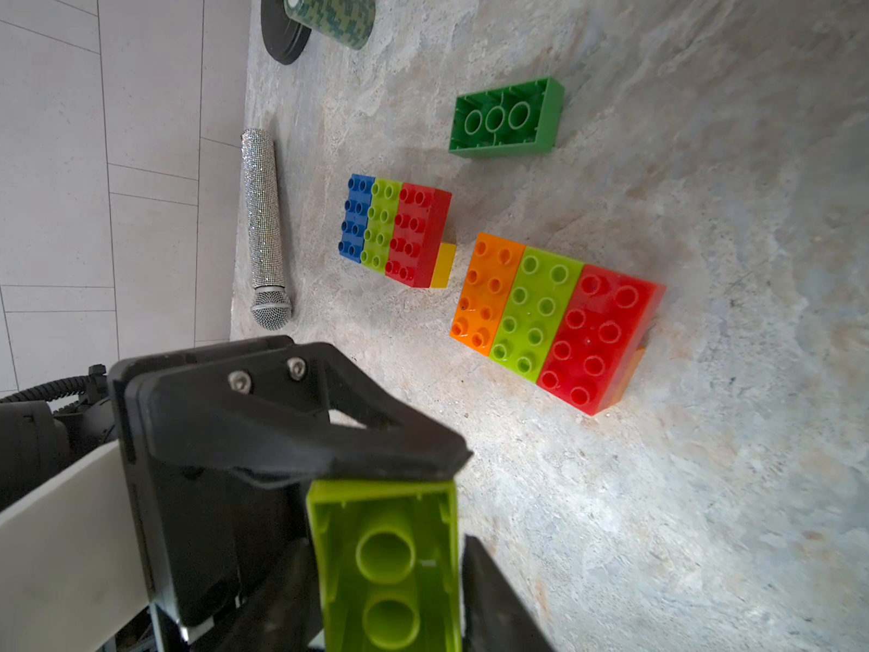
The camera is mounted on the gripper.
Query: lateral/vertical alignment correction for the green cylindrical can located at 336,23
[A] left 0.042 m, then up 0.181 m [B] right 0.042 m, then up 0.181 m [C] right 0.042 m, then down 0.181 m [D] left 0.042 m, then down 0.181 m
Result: [A]
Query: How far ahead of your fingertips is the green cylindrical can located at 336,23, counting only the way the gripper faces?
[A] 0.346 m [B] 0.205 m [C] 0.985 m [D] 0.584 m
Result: [A]
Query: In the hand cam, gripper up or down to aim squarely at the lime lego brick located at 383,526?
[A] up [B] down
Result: [A]
